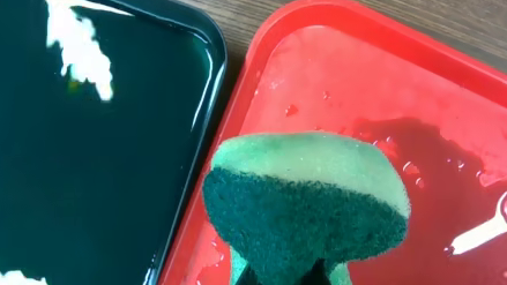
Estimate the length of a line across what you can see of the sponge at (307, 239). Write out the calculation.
Physical size: about 4.1 cm
Edge pixels: (225, 242), (404, 237)
Size in pixels = sqrt((404 - 225)^2 + (242 - 237)^2) = 179 px
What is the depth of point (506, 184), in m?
0.266
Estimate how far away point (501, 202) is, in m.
0.267
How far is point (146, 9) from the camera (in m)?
0.210
